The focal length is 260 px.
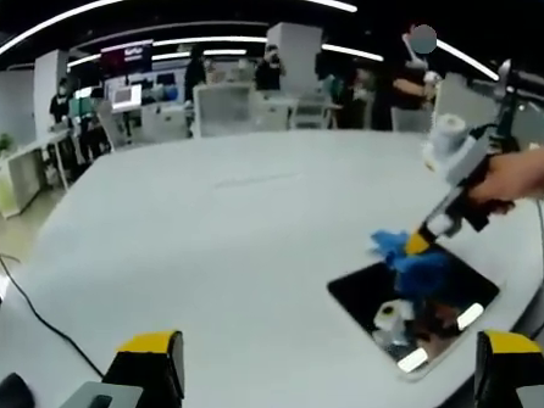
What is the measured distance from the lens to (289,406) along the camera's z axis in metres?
0.174

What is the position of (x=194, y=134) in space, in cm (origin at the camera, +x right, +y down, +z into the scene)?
(-62.4, -54.3, 193.5)

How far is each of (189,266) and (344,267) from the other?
22.1 centimetres

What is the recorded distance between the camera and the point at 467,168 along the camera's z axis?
0.768 feet

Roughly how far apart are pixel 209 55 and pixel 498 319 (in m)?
4.355

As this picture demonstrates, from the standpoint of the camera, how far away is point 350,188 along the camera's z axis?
61.0 cm

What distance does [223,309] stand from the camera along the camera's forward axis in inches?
11.08

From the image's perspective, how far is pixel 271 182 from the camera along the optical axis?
0.642 m

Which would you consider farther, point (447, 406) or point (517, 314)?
point (517, 314)

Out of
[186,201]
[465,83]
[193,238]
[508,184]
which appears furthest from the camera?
[465,83]

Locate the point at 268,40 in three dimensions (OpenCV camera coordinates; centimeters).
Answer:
(-16.6, -252.7, 346.0)

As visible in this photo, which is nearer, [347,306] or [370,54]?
[347,306]

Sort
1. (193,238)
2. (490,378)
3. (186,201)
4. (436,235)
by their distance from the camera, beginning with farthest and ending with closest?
(186,201) → (193,238) → (436,235) → (490,378)

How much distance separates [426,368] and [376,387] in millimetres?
58

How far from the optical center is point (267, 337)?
24.4 centimetres

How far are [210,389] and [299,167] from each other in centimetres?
63.7

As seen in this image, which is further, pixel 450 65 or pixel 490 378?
pixel 450 65

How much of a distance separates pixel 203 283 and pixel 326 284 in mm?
161

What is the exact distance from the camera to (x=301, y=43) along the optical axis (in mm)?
3467

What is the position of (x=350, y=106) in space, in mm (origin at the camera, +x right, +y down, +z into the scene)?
(1038, -1369, 3294)

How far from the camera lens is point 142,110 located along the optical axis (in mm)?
2619

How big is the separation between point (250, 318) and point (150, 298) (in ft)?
0.448

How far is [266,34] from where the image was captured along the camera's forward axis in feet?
11.581
